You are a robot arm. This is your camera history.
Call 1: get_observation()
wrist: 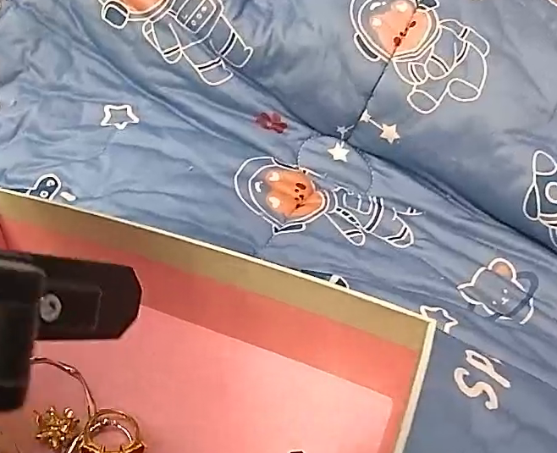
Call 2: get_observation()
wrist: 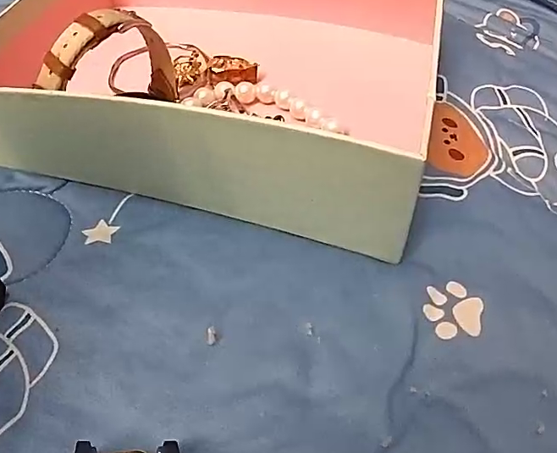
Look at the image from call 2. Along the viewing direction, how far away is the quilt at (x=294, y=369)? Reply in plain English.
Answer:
Along the camera's viewing axis, the quilt at (x=294, y=369) is 13.7 cm out.
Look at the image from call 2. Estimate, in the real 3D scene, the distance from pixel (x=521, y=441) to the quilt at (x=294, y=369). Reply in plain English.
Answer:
The straight-line distance between pixel (x=521, y=441) and the quilt at (x=294, y=369) is 6.8 cm.
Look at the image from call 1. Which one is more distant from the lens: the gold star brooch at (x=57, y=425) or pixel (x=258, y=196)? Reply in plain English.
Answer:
For the gold star brooch at (x=57, y=425) versus pixel (x=258, y=196), the deeper object is pixel (x=258, y=196).
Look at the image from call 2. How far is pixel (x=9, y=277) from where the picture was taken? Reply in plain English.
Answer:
The z-distance from the camera to pixel (x=9, y=277) is 15.9 cm.
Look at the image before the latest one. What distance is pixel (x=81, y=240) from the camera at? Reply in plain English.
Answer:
The z-distance from the camera to pixel (x=81, y=240) is 20.9 cm.
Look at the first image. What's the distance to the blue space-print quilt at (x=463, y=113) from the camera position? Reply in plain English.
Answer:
From the lens, the blue space-print quilt at (x=463, y=113) is about 33.0 cm away.
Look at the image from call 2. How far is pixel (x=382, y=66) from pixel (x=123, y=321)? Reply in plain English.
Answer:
The actual distance between pixel (x=382, y=66) and pixel (x=123, y=321) is close to 17.7 cm.
